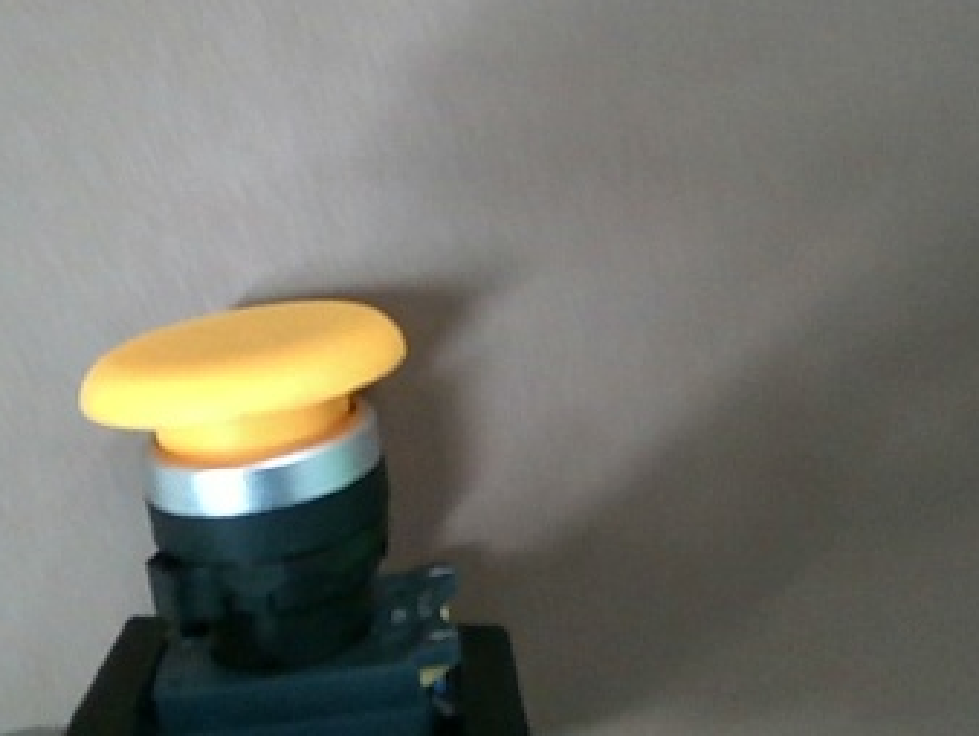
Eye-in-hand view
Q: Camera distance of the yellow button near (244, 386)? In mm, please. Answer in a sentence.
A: From where the picture was taken, the yellow button near (244, 386) is about 130 millimetres away.
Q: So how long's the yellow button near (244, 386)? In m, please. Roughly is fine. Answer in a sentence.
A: The estimate for the length of the yellow button near (244, 386) is 0.04 metres.
